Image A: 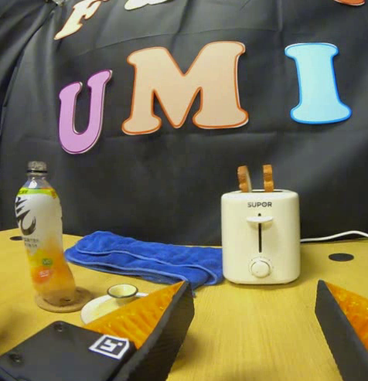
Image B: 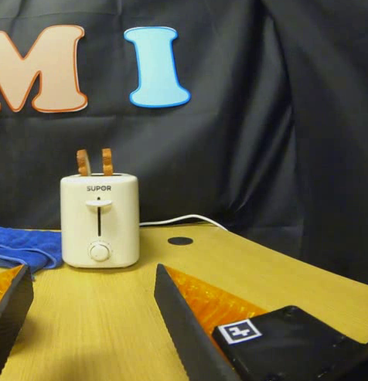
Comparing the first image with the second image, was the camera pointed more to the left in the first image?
yes
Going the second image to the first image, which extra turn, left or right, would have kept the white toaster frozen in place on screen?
right
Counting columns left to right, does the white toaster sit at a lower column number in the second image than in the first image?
yes
